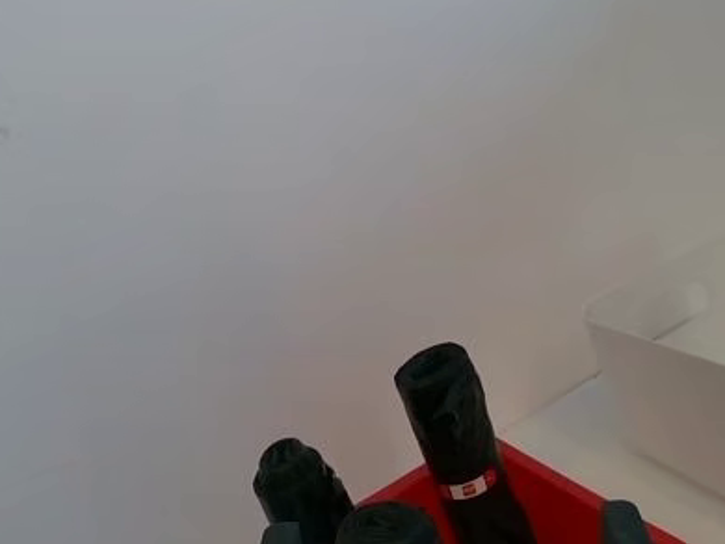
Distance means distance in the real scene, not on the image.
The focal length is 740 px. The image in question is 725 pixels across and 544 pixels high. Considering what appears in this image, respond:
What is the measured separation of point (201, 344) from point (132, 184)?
113mm

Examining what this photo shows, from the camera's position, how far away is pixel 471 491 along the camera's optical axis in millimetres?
410

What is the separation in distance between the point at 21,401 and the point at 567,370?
1.411 feet

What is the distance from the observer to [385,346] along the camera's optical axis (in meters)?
0.561

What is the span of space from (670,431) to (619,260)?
21.3 cm

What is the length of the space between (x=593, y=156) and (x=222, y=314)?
0.337 m

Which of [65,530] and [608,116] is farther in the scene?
[608,116]

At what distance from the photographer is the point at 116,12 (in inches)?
17.99

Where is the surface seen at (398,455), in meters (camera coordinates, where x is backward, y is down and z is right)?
(-0.581, 0.147, 0.029)

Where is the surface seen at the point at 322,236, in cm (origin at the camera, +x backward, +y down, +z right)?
(-52.8, -2.5, -2.8)

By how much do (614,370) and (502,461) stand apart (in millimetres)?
124

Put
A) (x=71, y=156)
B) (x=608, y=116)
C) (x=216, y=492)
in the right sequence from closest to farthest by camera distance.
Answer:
(x=71, y=156) → (x=216, y=492) → (x=608, y=116)

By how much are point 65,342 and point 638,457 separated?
15.84 inches

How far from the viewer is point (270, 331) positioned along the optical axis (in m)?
0.521

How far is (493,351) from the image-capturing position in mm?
604

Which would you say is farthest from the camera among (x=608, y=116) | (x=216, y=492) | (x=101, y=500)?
(x=608, y=116)

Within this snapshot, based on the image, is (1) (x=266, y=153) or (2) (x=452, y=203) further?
(2) (x=452, y=203)

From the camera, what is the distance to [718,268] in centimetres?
57.3

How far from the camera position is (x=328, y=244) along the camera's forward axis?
1.738 feet

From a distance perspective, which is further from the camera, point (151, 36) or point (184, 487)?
point (184, 487)

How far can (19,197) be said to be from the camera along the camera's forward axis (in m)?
0.449

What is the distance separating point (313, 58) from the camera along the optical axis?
1.664 feet

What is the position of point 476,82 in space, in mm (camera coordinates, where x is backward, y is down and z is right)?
(-559, -145, 88)
